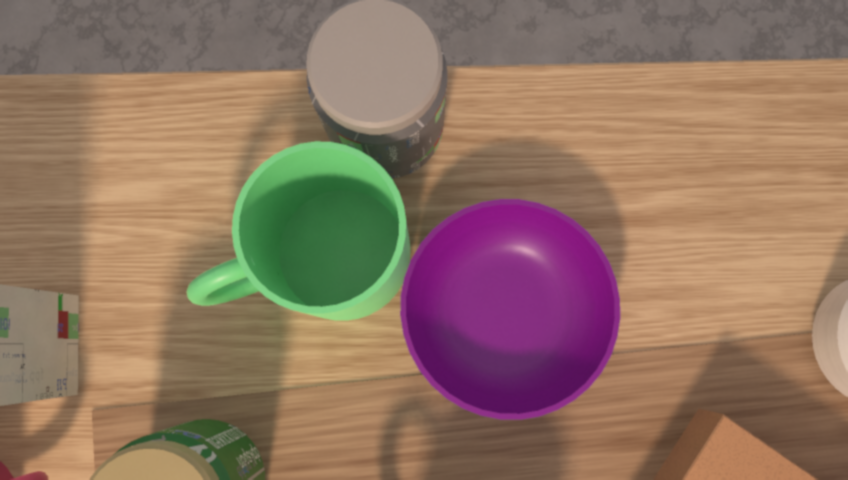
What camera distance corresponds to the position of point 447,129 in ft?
1.50

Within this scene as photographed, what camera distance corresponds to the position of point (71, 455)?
0.43 meters

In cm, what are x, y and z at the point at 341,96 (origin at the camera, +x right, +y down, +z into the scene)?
(-3.7, -6.5, 35.2)

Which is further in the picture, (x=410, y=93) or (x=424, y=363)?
(x=424, y=363)

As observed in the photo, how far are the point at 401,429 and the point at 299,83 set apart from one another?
0.688 ft

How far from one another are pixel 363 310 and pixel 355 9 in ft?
0.48

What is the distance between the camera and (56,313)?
1.368 feet

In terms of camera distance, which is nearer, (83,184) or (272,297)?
(272,297)

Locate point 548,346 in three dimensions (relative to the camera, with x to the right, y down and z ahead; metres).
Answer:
(0.070, 0.060, 0.435)

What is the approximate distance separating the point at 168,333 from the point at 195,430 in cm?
8.1

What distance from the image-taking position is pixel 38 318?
0.40m

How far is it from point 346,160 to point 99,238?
174 mm

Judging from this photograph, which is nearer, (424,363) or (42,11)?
(424,363)

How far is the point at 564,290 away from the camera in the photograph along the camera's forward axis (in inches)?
17.21

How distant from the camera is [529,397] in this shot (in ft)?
1.37

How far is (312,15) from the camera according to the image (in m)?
1.30

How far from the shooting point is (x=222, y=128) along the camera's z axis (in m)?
0.46
